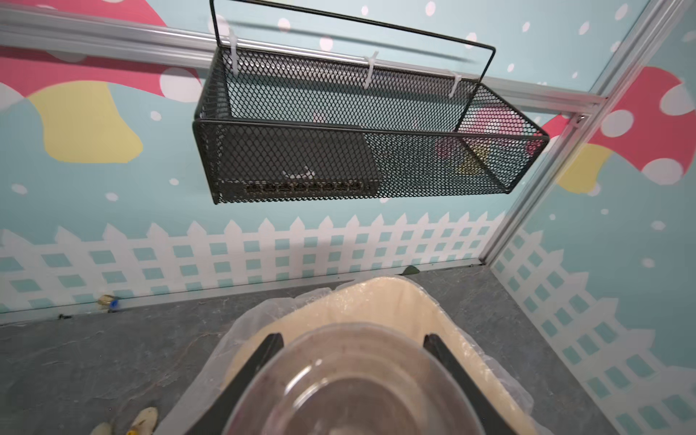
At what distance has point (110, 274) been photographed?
1.451ft

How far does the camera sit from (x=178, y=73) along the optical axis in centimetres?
30.7

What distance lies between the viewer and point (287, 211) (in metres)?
0.476

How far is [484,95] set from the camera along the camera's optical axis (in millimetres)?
366

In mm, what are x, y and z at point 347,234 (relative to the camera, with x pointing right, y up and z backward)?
(-9, -51, -560)

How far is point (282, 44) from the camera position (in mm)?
320

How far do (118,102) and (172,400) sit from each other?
40.1 cm

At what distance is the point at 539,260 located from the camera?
2.023 ft

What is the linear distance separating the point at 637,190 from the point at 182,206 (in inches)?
31.88

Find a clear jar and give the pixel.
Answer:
(353, 388)

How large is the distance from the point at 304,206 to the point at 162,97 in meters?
0.259

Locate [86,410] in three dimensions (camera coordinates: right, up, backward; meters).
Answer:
(-0.374, -0.263, -0.342)

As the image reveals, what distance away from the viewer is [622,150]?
0.463 meters

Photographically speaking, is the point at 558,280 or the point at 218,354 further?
the point at 558,280

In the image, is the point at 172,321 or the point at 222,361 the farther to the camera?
the point at 172,321

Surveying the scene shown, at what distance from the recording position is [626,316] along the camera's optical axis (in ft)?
1.524

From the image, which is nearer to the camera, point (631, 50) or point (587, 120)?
point (631, 50)

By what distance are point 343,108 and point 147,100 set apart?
10.06 inches
